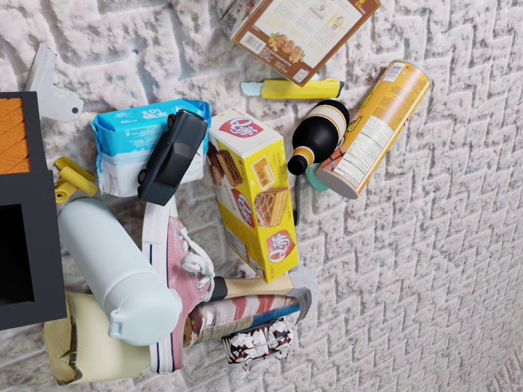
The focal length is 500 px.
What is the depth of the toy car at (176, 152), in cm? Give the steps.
Edge pixels: (194, 112), (147, 202)
Actual span parallel to the image plane ≈ 11.1 cm
Apparent span = √((194 − 147)² + (202 − 112)²) = 102 px
Distance from the camera = focal length × actual span ÷ apparent span = 500 × 11.1 ÷ 102 = 54.4 cm
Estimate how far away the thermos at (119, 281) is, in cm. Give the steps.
Edge pixels: (85, 197), (157, 342)
Actual span parallel to the image plane ≈ 17.7 cm
Apparent span = √((157 − 85)² + (342 − 197)²) = 162 px
Distance from the camera = focal length × actual span ÷ apparent span = 500 × 17.7 ÷ 162 = 54.6 cm
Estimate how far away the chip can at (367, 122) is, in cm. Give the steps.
Edge pixels: (415, 65), (332, 190)
Actual span parallel to the image plane ≈ 23.0 cm
Apparent span = √((415 − 332)² + (190 − 65)²) = 150 px
Distance from the camera = focal length × actual span ÷ apparent span = 500 × 23.0 ÷ 150 = 76.7 cm
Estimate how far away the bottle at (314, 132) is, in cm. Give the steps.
Edge pixels: (342, 104), (290, 172)
Actual span parallel to the image plane ≈ 11.6 cm
Apparent span = √((342 − 290)² + (172 − 104)²) = 86 px
Distance from the camera = focal length × actual span ÷ apparent span = 500 × 11.6 ÷ 86 = 67.4 cm
